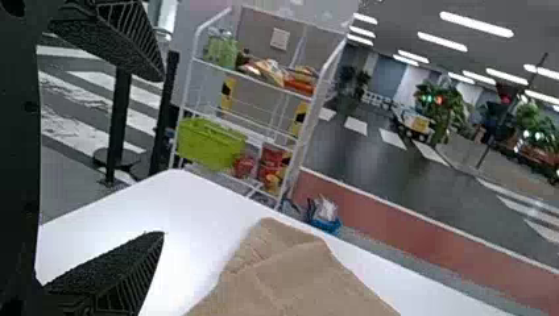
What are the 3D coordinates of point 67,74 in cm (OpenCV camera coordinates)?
(-284.3, -110.8, 379.1)

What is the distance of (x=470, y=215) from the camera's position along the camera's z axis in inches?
138.39

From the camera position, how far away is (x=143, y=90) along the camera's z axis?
4.223 meters

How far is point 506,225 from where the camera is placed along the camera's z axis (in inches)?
139.27

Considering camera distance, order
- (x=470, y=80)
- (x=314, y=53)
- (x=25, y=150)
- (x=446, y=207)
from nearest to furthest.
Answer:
(x=25, y=150)
(x=314, y=53)
(x=446, y=207)
(x=470, y=80)

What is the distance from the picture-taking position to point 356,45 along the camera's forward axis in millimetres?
8116

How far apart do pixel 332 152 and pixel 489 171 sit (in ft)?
14.309

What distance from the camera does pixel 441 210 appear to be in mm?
3362

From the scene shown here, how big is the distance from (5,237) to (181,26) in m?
2.485

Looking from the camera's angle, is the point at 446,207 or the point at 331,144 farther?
the point at 331,144

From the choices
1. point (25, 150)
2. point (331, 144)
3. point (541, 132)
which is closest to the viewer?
point (25, 150)

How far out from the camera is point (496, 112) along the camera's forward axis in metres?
5.721

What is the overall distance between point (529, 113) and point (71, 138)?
27.958 feet

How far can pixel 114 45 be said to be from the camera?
0.140m

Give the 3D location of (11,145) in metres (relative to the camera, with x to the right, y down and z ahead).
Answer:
(-0.076, -0.003, 0.080)

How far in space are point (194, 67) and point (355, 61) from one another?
7.101m

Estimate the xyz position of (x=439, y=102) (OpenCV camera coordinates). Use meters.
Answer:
(4.279, -1.468, 7.587)

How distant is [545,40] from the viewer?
15.435 feet

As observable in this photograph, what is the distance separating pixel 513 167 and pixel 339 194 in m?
5.828

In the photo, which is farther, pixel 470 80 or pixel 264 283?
pixel 470 80

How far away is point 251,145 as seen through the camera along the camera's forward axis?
167.2cm

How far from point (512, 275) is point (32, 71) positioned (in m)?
3.214

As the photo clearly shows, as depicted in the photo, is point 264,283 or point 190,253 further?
point 190,253
